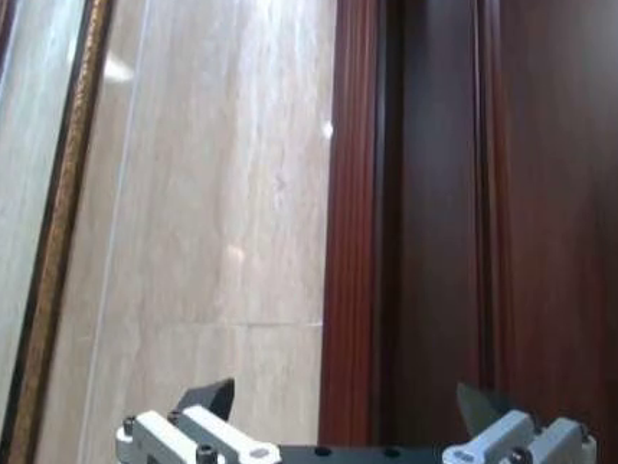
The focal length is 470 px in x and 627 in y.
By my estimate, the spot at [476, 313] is twenty-five inches from the camera.
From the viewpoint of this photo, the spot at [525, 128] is twenty-six inches away.
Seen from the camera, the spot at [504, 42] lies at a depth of twenty-eight inches.
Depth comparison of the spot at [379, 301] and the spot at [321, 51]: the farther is the spot at [321, 51].
